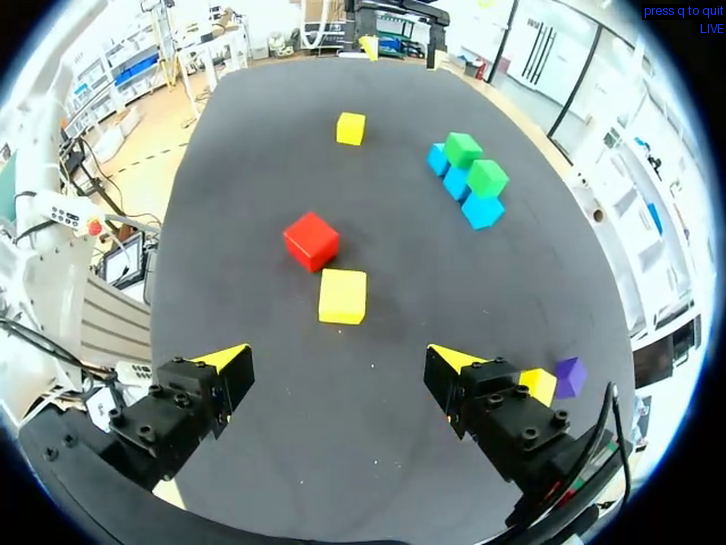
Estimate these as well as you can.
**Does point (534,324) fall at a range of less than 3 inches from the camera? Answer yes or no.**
no

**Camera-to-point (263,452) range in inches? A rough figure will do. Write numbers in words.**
five inches

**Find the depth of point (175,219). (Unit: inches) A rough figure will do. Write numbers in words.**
eight inches

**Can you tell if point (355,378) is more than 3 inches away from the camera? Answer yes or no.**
yes

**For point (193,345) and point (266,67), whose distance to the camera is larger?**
point (266,67)

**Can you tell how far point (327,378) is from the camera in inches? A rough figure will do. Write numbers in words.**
six inches

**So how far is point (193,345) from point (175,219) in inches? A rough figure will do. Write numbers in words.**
six inches

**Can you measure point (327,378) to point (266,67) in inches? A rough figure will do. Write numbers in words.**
twenty-six inches

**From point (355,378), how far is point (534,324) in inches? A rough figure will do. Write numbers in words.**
seven inches

